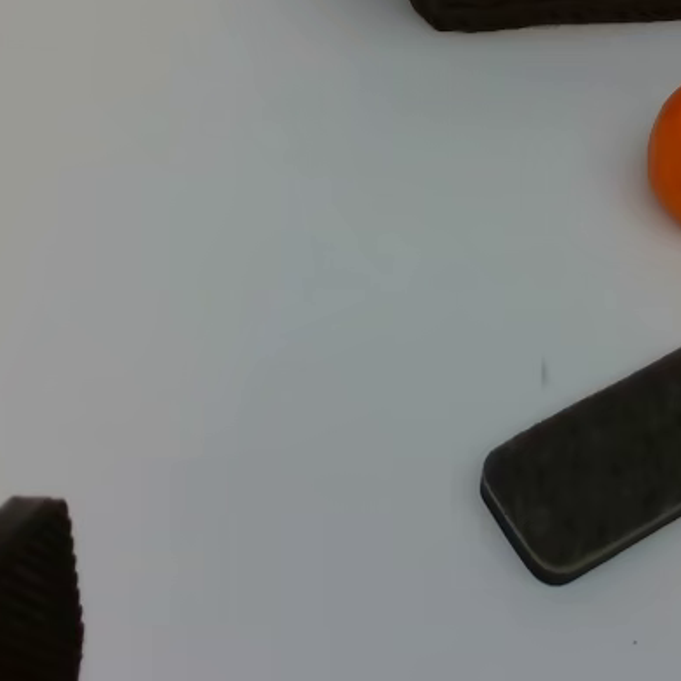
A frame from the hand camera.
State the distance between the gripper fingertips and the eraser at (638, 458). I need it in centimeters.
27.1cm, roughly.
